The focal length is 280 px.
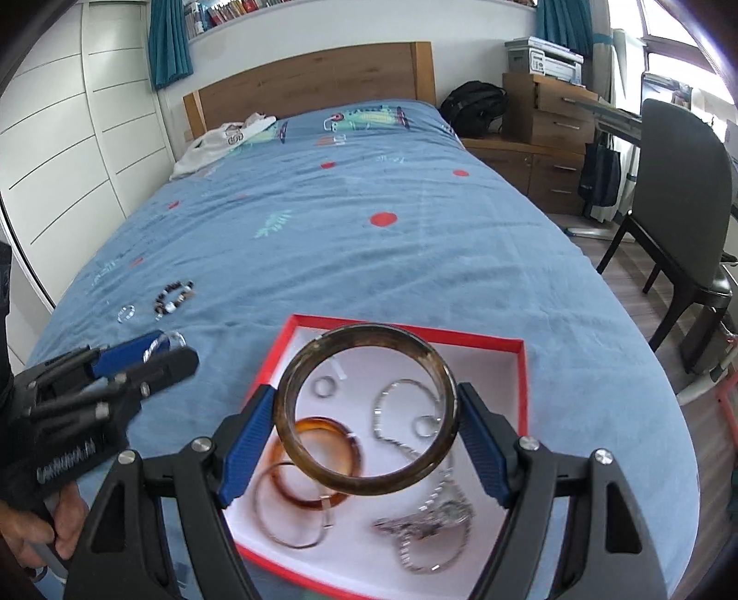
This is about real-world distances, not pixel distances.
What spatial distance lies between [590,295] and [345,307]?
0.308 meters

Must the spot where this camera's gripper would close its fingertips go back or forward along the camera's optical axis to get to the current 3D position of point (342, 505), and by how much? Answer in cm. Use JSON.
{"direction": "forward", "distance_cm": 4.1}

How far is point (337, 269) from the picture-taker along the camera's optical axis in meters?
0.356

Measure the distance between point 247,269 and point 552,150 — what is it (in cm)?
163.4

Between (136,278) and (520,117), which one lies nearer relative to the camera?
(136,278)

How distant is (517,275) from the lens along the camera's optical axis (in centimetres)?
30.2

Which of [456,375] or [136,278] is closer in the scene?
[456,375]

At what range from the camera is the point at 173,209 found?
68.9 centimetres

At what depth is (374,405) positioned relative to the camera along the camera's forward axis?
0.225 metres

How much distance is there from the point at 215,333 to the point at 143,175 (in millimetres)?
1781

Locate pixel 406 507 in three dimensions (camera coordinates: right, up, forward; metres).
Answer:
(0.029, -0.139, 0.163)

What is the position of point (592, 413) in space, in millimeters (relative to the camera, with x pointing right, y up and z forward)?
(196, -88, 173)

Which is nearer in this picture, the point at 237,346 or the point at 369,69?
the point at 237,346

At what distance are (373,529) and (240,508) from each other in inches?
4.19

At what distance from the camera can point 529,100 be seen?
98.3 centimetres

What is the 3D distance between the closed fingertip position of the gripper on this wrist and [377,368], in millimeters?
119

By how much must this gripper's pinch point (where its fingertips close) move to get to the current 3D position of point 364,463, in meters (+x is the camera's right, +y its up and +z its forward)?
(-0.001, -0.079, 0.063)

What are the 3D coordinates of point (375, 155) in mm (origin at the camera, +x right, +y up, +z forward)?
(30, 452, 738)

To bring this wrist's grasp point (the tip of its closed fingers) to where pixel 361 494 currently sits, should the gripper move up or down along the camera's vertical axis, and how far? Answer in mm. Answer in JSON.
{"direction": "down", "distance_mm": 32}

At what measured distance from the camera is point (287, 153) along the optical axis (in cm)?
89.7

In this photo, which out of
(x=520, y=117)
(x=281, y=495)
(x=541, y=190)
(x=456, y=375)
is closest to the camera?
(x=281, y=495)

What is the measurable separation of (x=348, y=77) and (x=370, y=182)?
48.16 inches

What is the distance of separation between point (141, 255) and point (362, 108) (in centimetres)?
114.2

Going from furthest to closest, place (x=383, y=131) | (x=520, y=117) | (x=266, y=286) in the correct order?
(x=520, y=117), (x=383, y=131), (x=266, y=286)

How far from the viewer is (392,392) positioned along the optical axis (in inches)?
9.08

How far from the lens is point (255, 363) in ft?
0.861

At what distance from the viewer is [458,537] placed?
0.462ft
